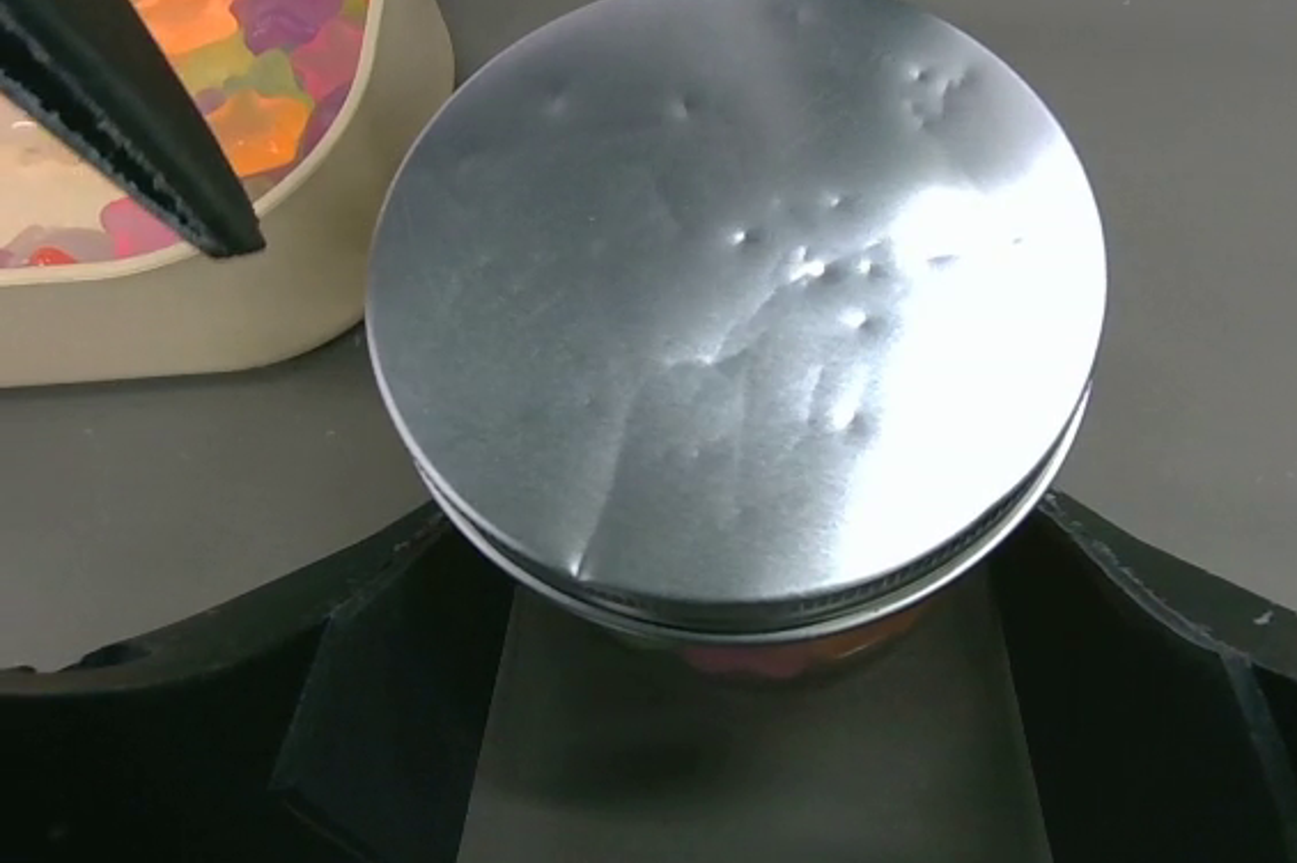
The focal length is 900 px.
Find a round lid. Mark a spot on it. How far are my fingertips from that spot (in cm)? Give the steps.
Where the fingertips would meet: at (752, 491), depth ≈ 14.9 cm
Round lid: at (738, 292), depth ≈ 9.2 cm
Forward = object depth - fingertip depth = 9.2 - 14.9 = -5.7 cm
Right of the fingertips ≈ -0.2 cm
Down from the fingertips ≈ -2.8 cm
Distance = √(forward² + right² + down²) = √((-5.7)² + (-0.2)² + (-2.8)²) = 6.4 cm
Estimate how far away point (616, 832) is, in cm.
13.4
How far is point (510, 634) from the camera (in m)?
0.146
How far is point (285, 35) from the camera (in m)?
0.178
